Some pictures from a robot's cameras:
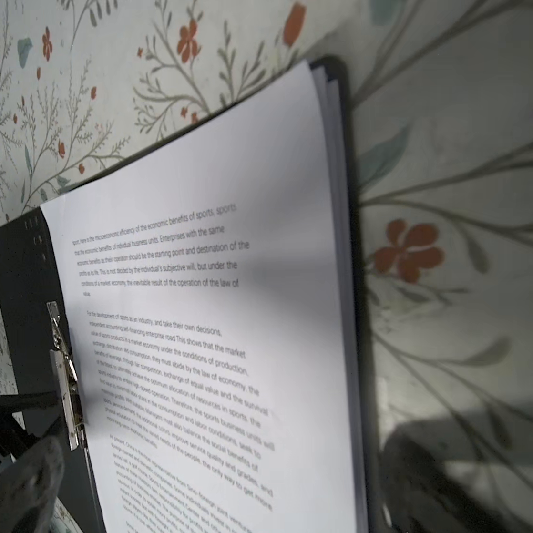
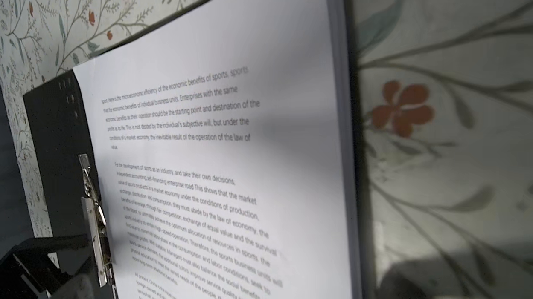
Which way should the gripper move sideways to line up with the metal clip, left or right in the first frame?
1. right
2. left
2
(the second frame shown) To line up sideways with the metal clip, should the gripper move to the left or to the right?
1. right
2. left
2
